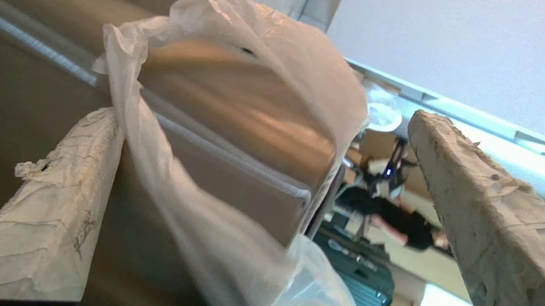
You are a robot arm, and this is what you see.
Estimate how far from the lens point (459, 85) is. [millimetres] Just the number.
945
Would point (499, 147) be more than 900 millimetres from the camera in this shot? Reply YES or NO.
YES
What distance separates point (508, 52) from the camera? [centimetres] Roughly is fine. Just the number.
91
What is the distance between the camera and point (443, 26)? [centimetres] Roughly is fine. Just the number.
95
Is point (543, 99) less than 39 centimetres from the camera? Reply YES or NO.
NO
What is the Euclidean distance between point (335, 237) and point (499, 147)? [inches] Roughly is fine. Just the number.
28
